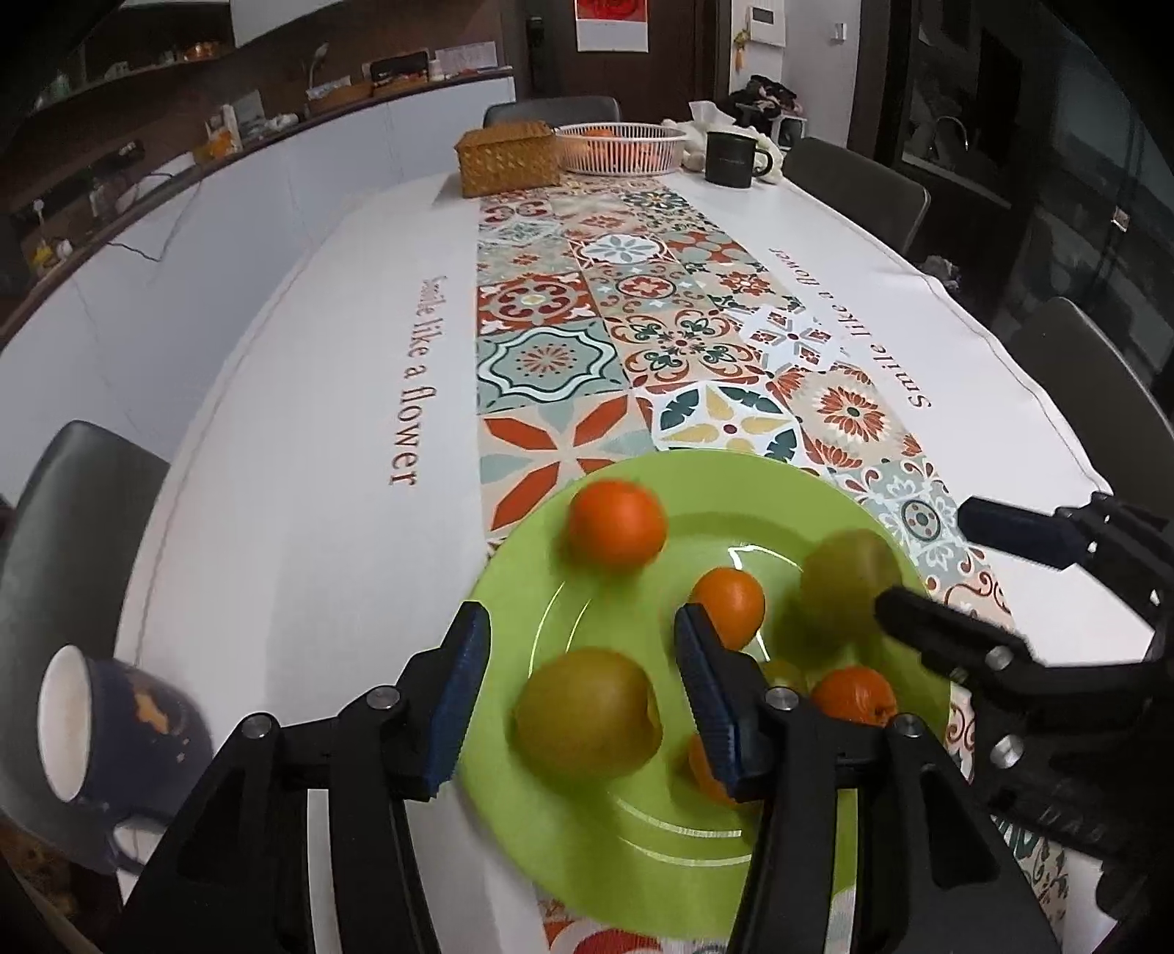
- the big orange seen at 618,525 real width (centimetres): 4.3
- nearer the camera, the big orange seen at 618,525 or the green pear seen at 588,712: green pear
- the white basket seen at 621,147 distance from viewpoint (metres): 0.570
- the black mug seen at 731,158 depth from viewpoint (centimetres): 55.6
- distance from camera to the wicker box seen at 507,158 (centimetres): 54.1
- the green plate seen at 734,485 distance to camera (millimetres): 214
